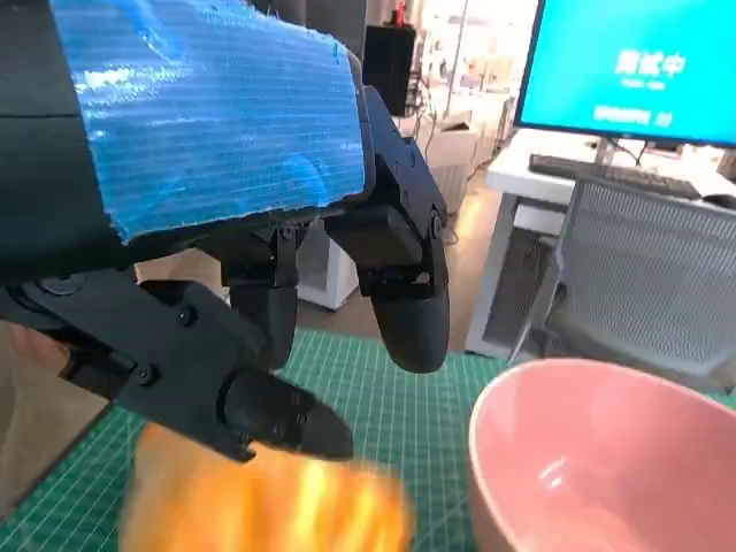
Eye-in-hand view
Please tell me the depth of the point at 616,300 as seen from the camera. Answer: 42.0 inches.
Calculate the distance from the point at 227,443 to the point at 595,430. Answer: 11.5 inches.
Give me the depth of the point at 541,79. Answer: 47.2 inches.
How far is the point at 460,369 from where the picture was taken? Answer: 17.4 inches.
How much farther into the scene does the point at 595,430 lie than the point at 386,260? Answer: 5.7 inches.
Please verify whether the lens is less than 6 inches from the point at 227,443. Write 1 for yes and 0 for no. Answer: 1
Give the depth of the point at 422,535 relative to the camera. Answer: 10.8 inches.
Please compute the straight-line distance between the point at 460,369 and the point at 541,79. Answer: 41.3 inches.
